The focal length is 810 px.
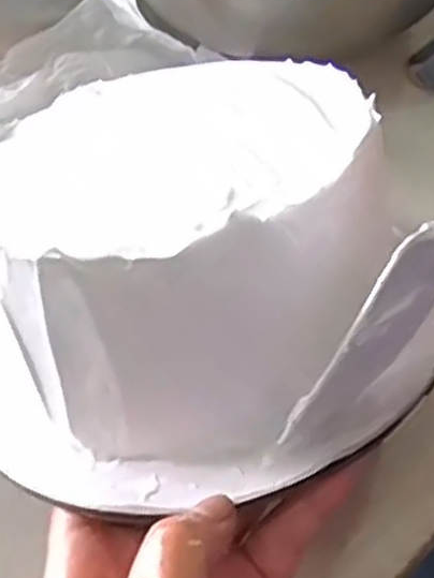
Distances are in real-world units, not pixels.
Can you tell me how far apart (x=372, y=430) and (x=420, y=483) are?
6.2 centimetres

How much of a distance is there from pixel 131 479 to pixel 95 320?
5.9cm

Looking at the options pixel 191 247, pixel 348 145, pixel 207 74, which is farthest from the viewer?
pixel 207 74

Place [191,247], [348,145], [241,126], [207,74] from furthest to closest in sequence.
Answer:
[207,74]
[241,126]
[348,145]
[191,247]

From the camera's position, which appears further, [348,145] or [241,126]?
[241,126]

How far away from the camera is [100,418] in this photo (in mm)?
274

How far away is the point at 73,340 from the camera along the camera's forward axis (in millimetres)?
256

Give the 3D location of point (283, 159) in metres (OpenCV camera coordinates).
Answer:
(0.022, -0.043, 0.263)

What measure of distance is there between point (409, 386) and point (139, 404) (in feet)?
0.308

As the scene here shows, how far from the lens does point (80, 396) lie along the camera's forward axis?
0.272m

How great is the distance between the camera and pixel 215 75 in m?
0.337

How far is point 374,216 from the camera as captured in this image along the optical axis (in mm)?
278

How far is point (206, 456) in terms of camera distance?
10.80 inches

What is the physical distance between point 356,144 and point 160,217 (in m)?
0.069

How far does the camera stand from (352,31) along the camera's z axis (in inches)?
17.88

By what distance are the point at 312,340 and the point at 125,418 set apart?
6.6cm

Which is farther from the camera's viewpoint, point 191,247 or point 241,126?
point 241,126

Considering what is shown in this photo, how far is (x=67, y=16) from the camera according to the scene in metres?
0.517

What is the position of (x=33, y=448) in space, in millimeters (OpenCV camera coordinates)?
(-64, 56, 294)

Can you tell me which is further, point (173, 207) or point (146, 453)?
point (146, 453)

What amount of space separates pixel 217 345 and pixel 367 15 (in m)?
0.270

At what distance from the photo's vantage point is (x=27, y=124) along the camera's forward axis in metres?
0.327

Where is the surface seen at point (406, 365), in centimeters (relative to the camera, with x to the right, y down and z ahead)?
(6.8, 2.7, 28.7)
